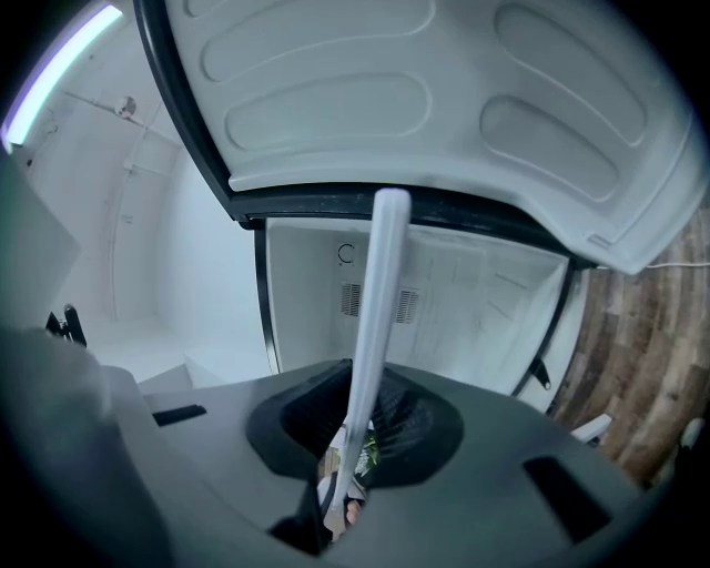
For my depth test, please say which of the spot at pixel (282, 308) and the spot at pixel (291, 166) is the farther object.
The spot at pixel (282, 308).
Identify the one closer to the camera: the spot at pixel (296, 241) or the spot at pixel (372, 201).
The spot at pixel (372, 201).
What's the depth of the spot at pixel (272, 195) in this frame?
11.8 cm.
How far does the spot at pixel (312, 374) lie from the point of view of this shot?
8.2 cm.
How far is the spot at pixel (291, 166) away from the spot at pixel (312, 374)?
13.4 cm.
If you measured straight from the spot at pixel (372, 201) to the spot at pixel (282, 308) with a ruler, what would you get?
20.7 cm.
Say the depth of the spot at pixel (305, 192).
11.0 cm.
